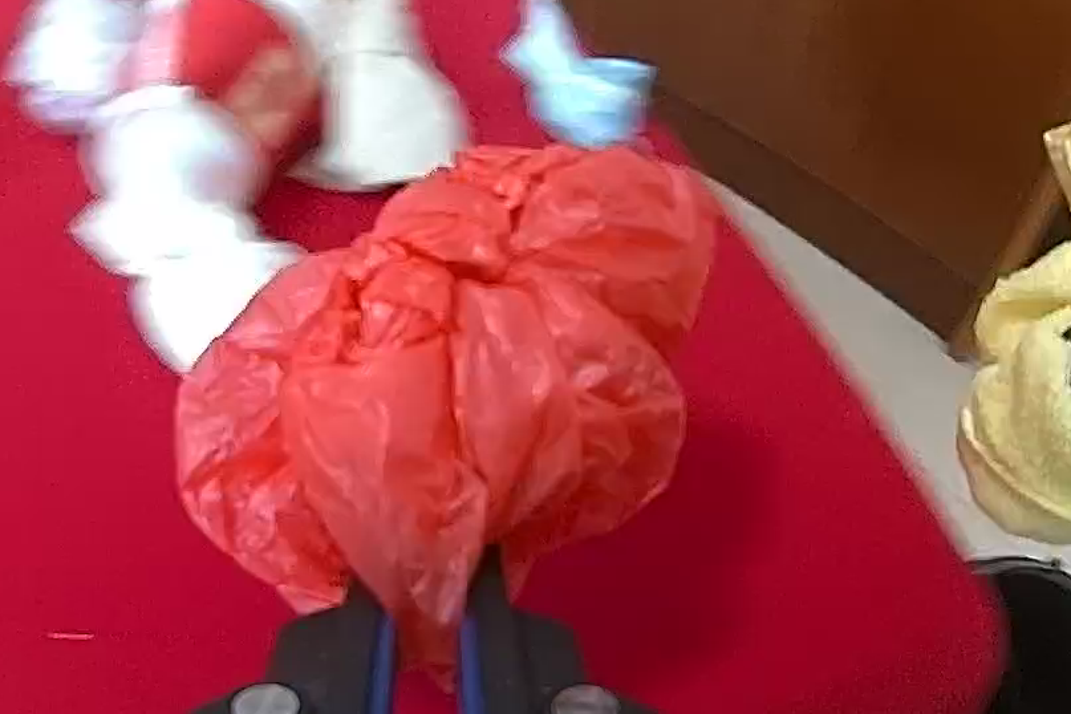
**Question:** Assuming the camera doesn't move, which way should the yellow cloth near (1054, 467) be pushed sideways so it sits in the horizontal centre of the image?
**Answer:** left

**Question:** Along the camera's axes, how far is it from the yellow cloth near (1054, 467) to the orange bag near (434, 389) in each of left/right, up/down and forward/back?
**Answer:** 12.9 centimetres to the left / 2.0 centimetres up / 2.8 centimetres back

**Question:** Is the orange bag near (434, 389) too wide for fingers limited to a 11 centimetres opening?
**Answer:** no

